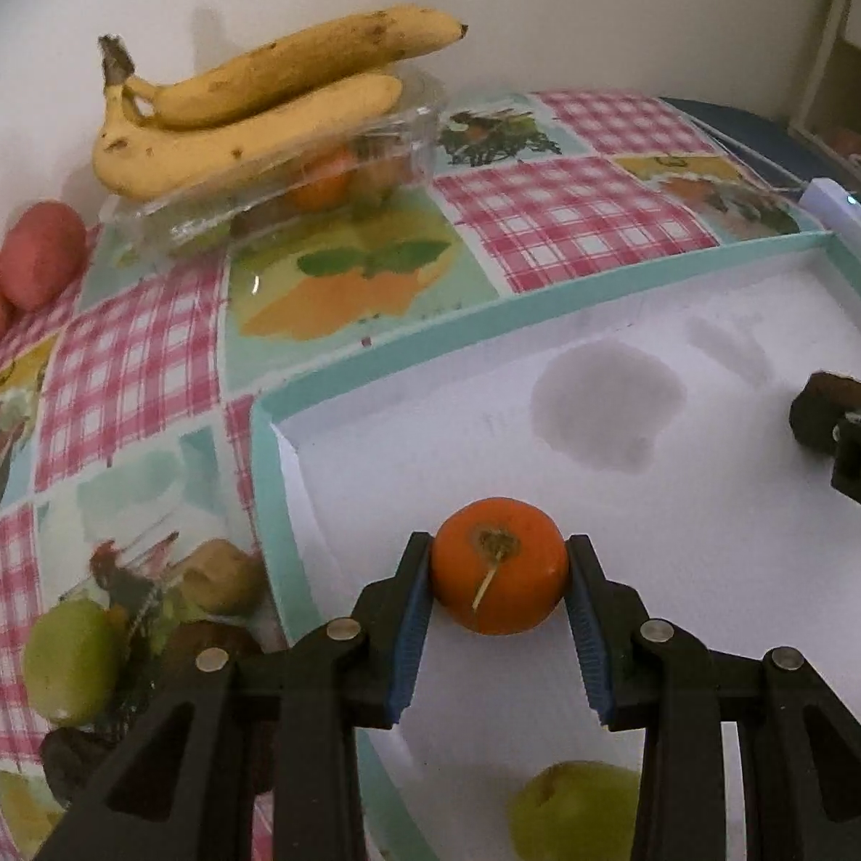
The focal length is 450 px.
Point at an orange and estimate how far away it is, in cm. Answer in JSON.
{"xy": [500, 554], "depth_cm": 9.7}
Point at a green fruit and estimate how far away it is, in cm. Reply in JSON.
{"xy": [593, 796], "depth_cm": 7.3}
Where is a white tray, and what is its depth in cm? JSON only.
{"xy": [666, 390], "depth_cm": 15.7}
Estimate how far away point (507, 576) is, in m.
0.095
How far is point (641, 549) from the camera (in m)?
0.131
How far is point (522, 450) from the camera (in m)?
0.144
